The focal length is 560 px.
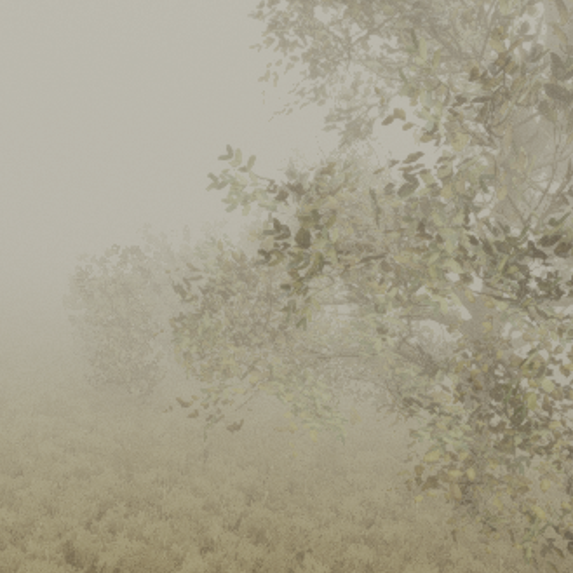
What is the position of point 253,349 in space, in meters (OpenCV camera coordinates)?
(-0.70, 1.28, 10.77)

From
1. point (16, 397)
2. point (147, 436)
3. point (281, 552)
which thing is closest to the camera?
point (281, 552)

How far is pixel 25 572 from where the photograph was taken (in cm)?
670

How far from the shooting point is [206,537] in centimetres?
884

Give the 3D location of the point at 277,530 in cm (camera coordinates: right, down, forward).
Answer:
(-18, 403, 881)

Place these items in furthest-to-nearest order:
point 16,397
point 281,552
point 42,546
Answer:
point 16,397, point 281,552, point 42,546

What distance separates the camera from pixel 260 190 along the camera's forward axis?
6.76 meters

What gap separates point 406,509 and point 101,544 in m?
6.11

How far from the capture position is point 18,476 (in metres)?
9.57

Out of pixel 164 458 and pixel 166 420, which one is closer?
pixel 164 458

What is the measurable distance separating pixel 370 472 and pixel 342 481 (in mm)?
1799

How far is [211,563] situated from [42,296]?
112 ft

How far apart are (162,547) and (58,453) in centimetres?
382

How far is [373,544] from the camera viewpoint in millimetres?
9718

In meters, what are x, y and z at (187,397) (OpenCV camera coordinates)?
(-3.11, 3.49, 16.56)

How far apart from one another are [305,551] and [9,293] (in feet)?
111

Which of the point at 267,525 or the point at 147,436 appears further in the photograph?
the point at 147,436

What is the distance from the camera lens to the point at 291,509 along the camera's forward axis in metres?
10.2

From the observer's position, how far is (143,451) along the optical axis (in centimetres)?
1195

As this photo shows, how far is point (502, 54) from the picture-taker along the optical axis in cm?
500

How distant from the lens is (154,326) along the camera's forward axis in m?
15.7

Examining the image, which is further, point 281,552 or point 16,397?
point 16,397
